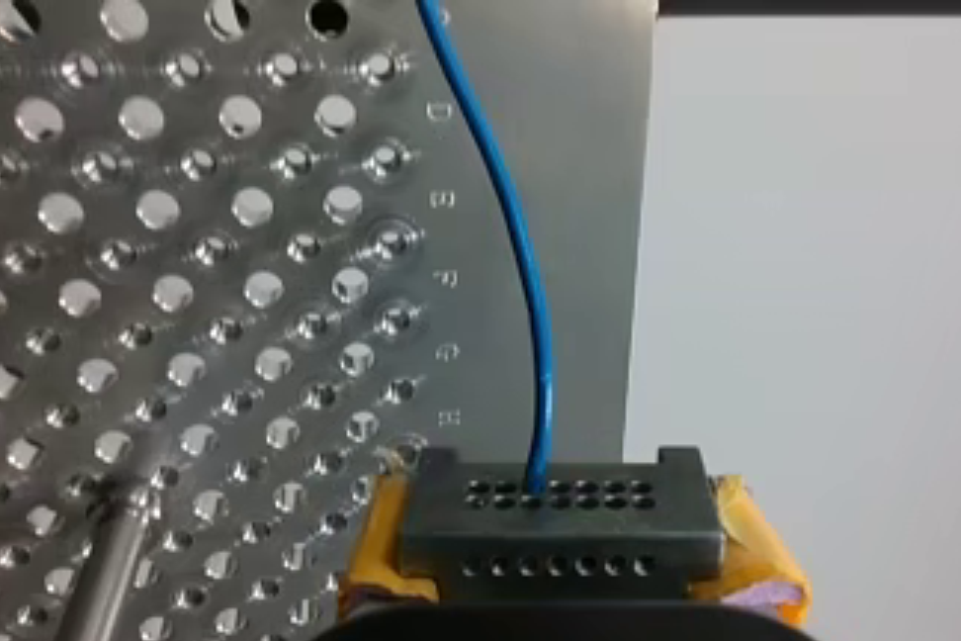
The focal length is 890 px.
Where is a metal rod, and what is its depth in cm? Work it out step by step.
Pixel: (96, 595)
Endpoints: (71, 597), (118, 615)
Size in the image = √((118 - 71)² + (615 - 597)²) = 50 px
True size ≈ 1.1 cm
Distance = focal length × true size / size in the image = 890 × 1.1 / 50 = 19.6 cm
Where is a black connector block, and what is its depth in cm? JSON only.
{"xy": [565, 514], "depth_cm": 11.4}
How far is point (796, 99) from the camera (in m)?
0.738
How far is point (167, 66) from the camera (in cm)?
18.6
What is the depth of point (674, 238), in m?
0.807
